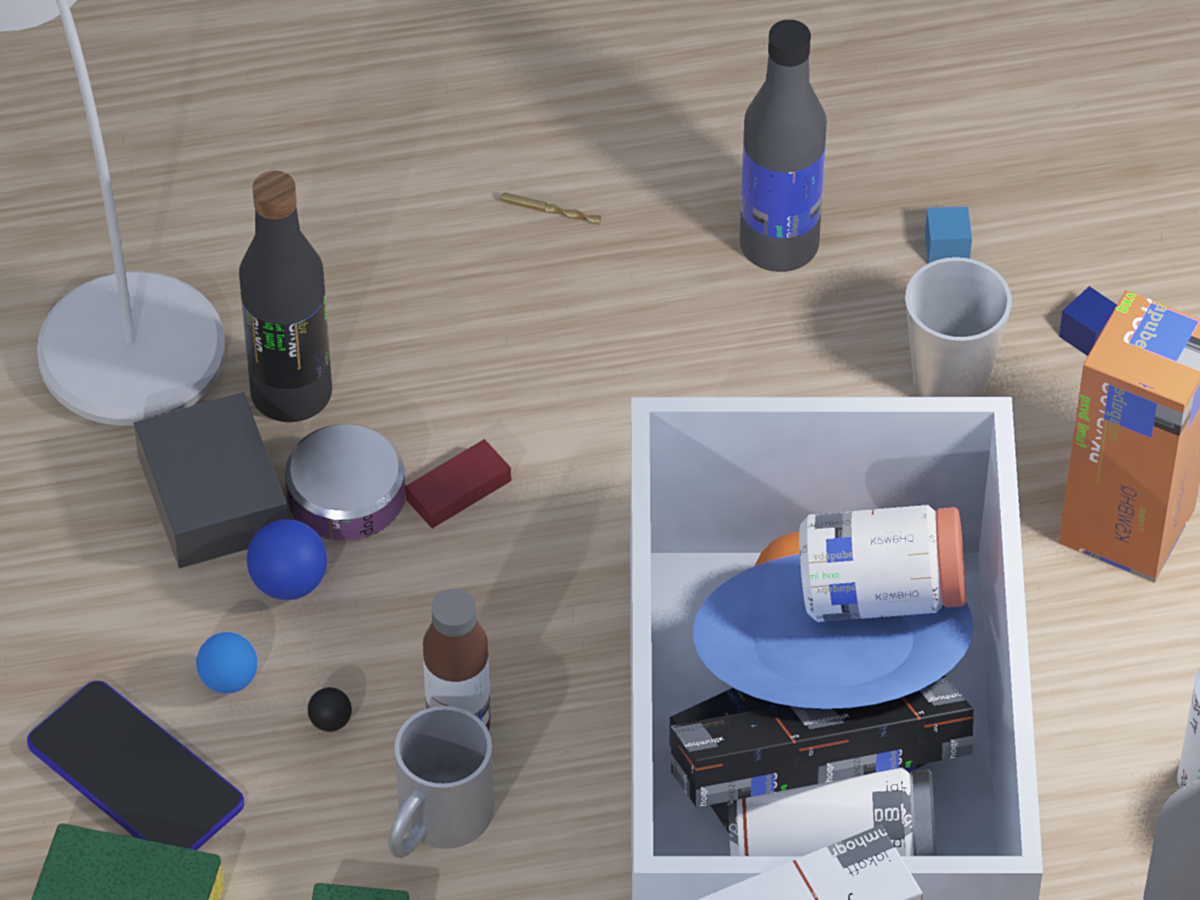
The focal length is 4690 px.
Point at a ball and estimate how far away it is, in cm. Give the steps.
Position in the image: (286, 559)
Edge pixels: (247, 560), (326, 560)
Apparent span = 326 - 247 = 79 px
Physical span: about 5.5 cm
Distance from the camera = focal length * physical span / apparent span = 4690 * 5.5 / 79 = 326.5 cm
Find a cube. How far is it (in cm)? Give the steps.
Position in the image: (948, 233)
Edge pixels: (944, 207), (951, 257)
Apparent span = sqrt((951 - 944)^2 + (257 - 207)^2) = 50 px
Physical span: about 3.8 cm
Distance from the camera = focal length * physical span / apparent span = 4690 * 3.8 / 50 = 356.4 cm
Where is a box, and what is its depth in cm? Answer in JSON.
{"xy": [1136, 439], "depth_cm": 321.3}
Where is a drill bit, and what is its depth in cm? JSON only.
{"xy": [547, 207], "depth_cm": 352.6}
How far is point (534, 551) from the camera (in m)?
3.34
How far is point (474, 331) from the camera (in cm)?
346.2
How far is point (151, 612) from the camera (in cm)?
331.1
